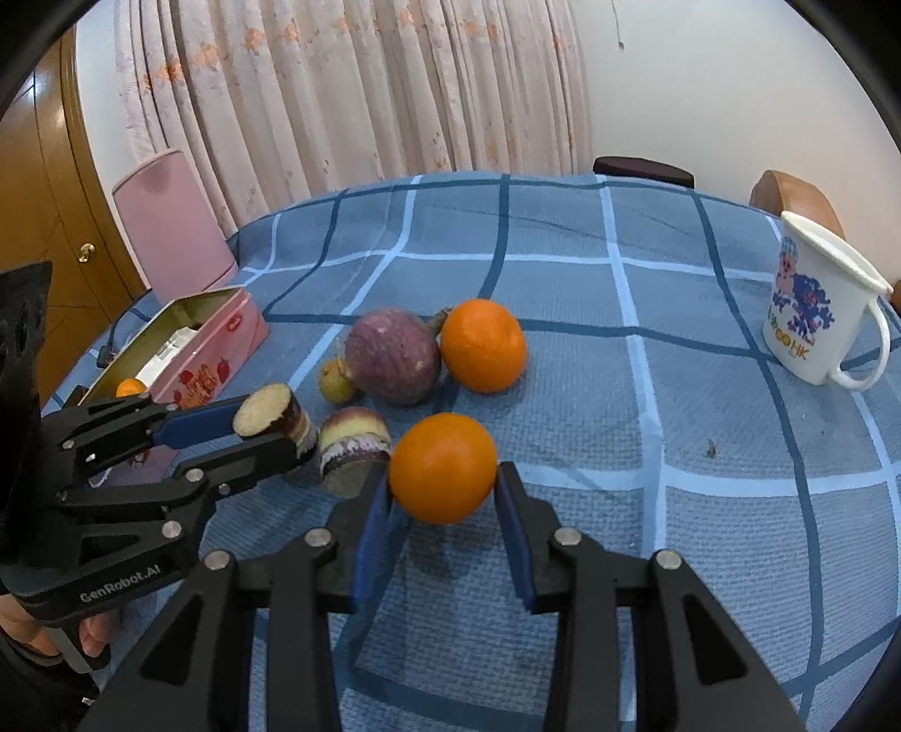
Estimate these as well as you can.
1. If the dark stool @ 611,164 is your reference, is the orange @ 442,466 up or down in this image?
Down
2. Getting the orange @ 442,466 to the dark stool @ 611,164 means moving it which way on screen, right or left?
Right
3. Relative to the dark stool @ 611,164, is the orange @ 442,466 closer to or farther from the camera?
Closer
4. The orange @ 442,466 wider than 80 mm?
No
